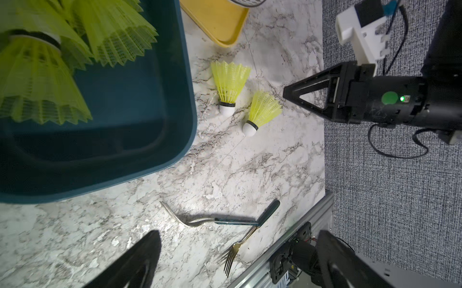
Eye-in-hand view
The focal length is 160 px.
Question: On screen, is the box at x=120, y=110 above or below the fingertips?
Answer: Above.

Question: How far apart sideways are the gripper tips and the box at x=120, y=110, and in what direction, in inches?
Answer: Left: 5.2 in.

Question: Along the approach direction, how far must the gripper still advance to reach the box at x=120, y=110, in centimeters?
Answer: 12.2 cm.

